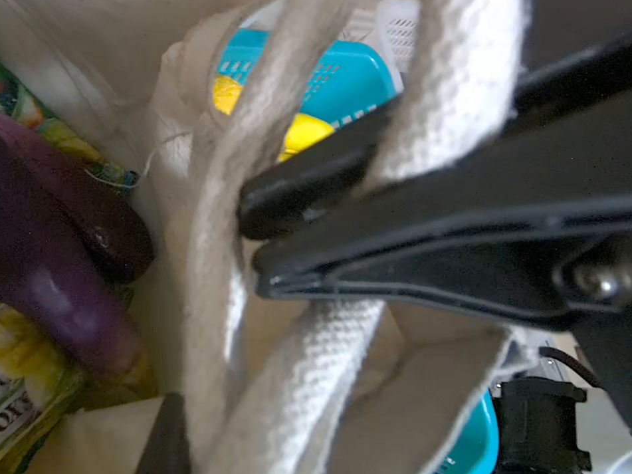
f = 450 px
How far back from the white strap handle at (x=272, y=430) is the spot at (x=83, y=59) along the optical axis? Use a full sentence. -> The depth gap between the white strap handle at (x=272, y=430) and the farther spot at (x=83, y=59) is 0.129 m.
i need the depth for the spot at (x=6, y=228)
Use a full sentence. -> From the lens, the spot at (x=6, y=228) is about 0.165 m away.
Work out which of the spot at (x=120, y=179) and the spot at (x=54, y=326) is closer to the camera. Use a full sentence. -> Comparing how far the spot at (x=120, y=179) and the spot at (x=54, y=326) are from the camera, the nearer is the spot at (x=54, y=326).
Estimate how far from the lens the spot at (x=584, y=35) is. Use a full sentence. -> Relative to the camera, the spot at (x=584, y=35) sits at a depth of 0.068 m.
